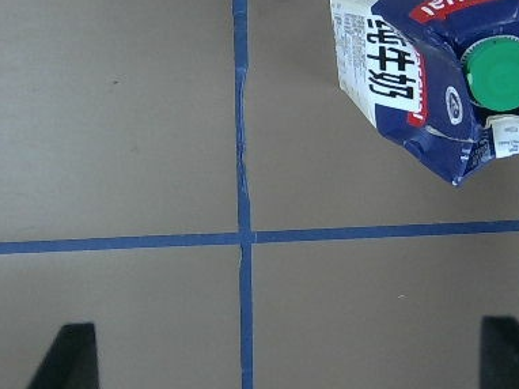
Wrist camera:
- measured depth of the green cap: 0.275 meters
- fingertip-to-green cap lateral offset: 0.105 meters to the right
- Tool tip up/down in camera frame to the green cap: up
